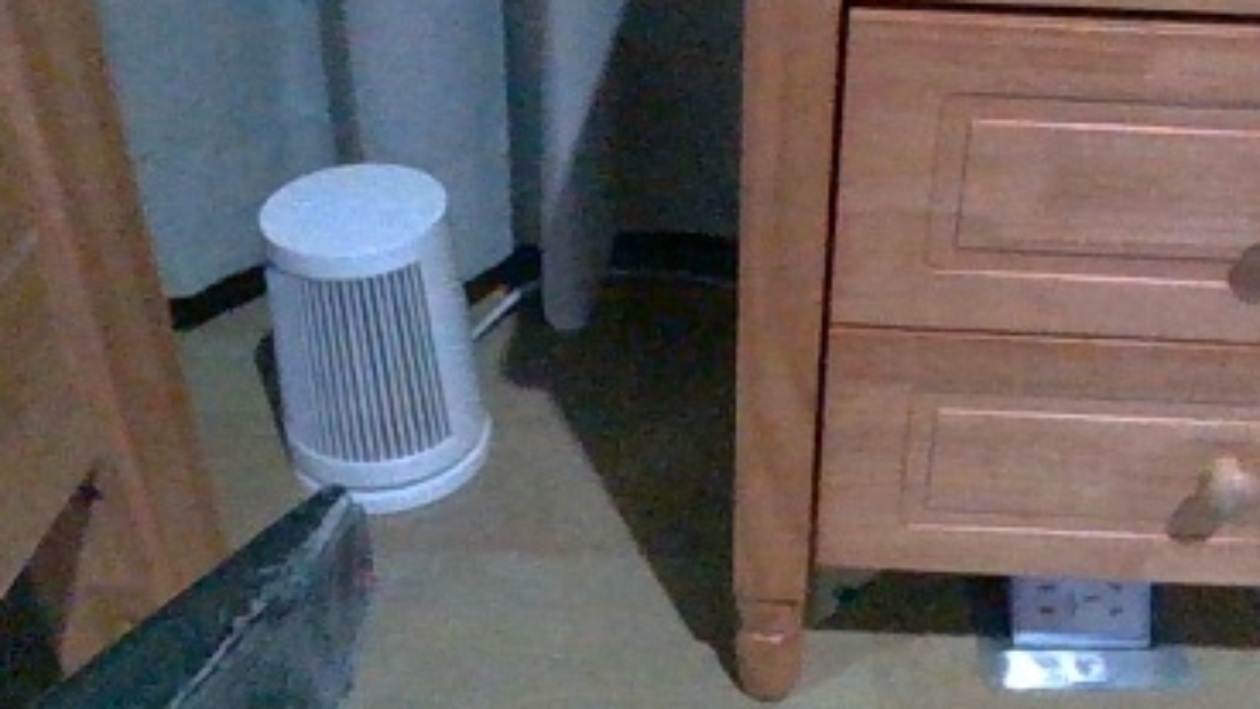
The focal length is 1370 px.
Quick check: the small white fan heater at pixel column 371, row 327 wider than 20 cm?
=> No.
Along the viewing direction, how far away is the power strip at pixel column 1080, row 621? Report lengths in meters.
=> 0.766 m.
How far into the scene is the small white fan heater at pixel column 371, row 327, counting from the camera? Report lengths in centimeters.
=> 82.5 cm.
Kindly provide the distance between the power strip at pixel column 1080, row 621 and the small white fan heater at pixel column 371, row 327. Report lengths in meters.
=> 0.450 m.
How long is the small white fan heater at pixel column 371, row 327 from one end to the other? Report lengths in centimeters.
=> 22.3 cm.
